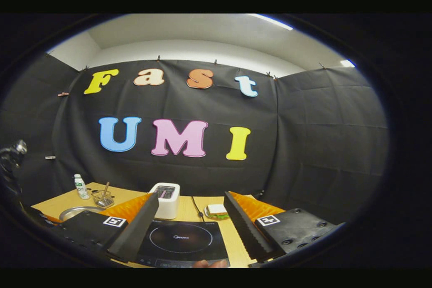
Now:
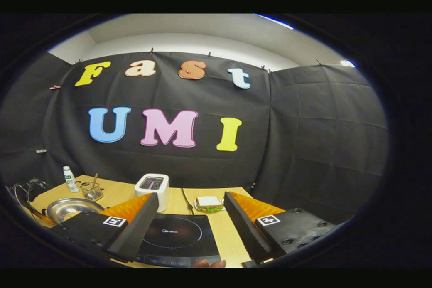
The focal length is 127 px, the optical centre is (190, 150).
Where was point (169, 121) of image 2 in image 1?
[179, 132]
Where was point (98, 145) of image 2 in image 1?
[109, 154]
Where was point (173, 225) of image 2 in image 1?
[183, 231]
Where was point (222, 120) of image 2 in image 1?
[231, 129]
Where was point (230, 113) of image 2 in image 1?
[239, 122]
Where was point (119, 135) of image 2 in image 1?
[130, 144]
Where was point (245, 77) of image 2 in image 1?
[252, 84]
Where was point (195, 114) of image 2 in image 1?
[205, 124]
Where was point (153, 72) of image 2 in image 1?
[161, 81]
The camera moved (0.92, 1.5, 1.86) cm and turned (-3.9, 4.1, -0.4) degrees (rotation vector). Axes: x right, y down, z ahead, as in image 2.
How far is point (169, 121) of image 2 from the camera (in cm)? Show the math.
In image 1: (179, 132)
Lens distortion: too large to triangulate
Estimated depth: about 77.8 cm
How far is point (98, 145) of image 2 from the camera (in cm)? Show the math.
In image 1: (109, 154)
Lens distortion: too large to triangulate
Estimated depth: about 75.8 cm
